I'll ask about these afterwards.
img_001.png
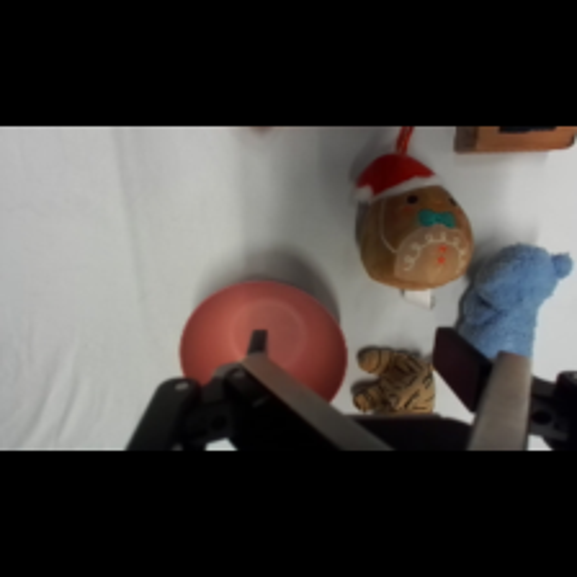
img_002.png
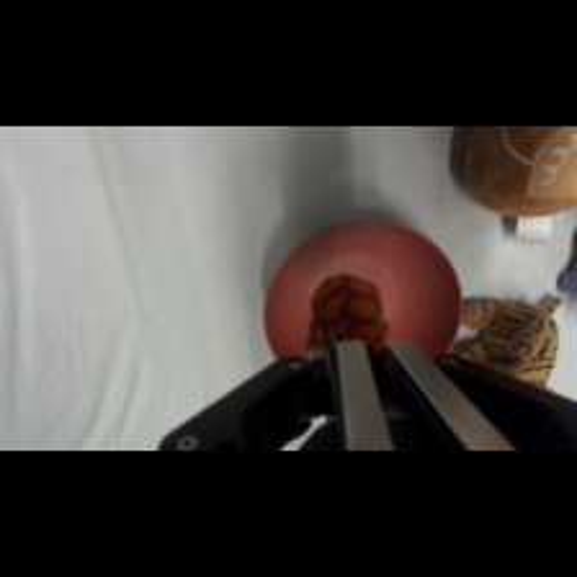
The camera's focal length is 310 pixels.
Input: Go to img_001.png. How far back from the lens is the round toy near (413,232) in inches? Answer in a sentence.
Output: It's about 10.4 in away.
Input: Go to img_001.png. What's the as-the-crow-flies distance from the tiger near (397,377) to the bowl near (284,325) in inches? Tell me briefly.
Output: 5.6 in or so.
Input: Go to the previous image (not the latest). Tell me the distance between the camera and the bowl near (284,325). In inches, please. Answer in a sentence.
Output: I'd say 14.7 in.
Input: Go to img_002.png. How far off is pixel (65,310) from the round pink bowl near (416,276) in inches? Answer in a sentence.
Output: It's about 14.8 in.
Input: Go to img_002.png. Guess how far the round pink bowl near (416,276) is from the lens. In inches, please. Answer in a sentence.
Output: The camera is 12.0 in from the round pink bowl near (416,276).
